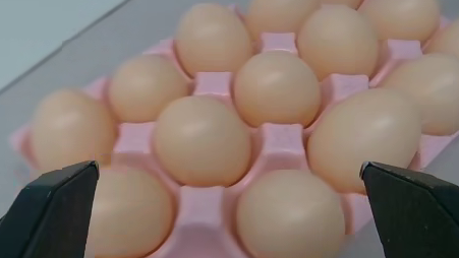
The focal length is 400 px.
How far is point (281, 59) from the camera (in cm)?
17.7
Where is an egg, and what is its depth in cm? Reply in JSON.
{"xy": [203, 138], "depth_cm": 15.9}
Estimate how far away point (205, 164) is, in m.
0.160
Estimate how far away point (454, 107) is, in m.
0.168
